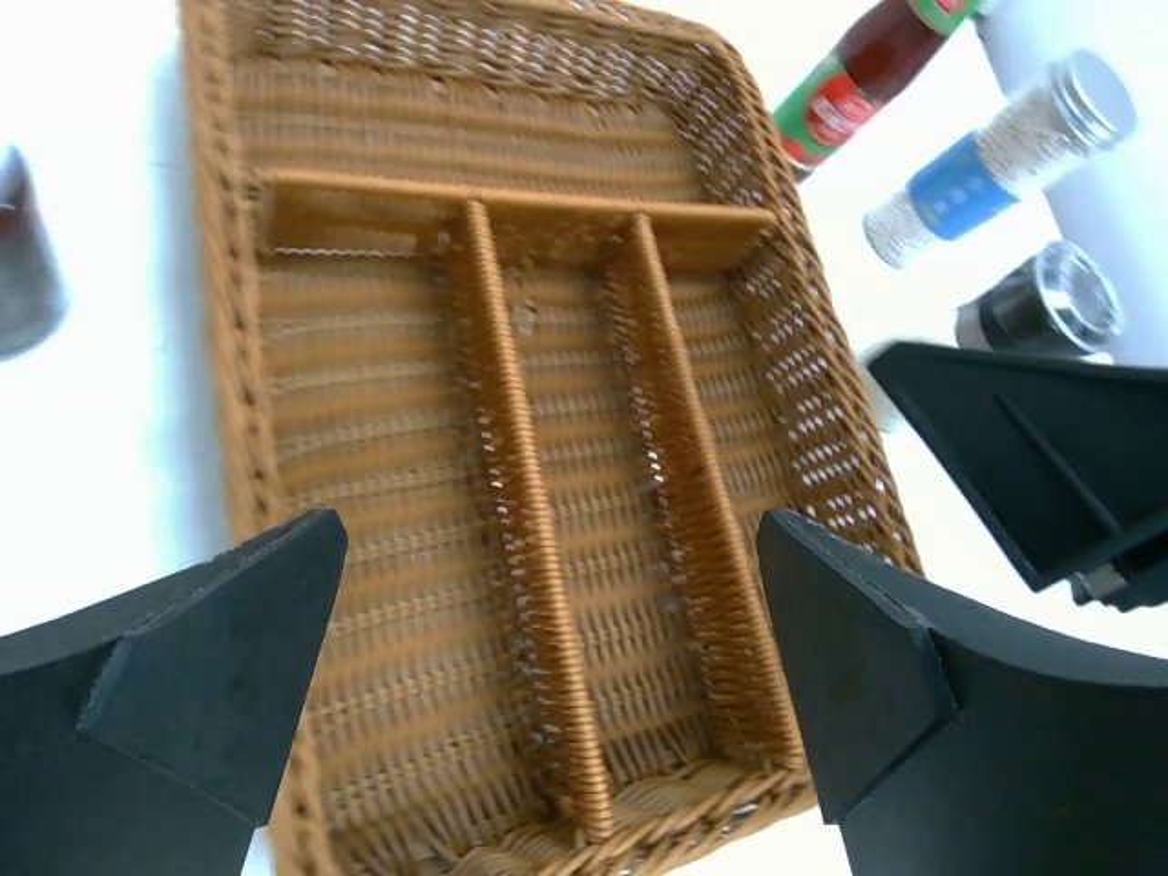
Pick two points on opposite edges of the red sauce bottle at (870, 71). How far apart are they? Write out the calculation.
Real size ~ 4.5 cm
Endpoints: (840, 41), (894, 95)
Apparent size = sqrt((894 - 840)**2 + (95 - 41)**2) = 76 px
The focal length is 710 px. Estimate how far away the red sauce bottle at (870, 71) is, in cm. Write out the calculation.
Distance from the camera = focal length * real size / apparent size = 710 * 4.5 / 76 = 42.0 cm
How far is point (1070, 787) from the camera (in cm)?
5.7
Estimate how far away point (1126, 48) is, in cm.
63.4
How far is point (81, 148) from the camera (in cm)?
29.8
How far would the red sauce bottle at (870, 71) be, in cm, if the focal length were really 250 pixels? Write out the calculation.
Distance from the camera = focal length * real size / apparent size = 250 * 4.5 / 76 = 14.8 cm
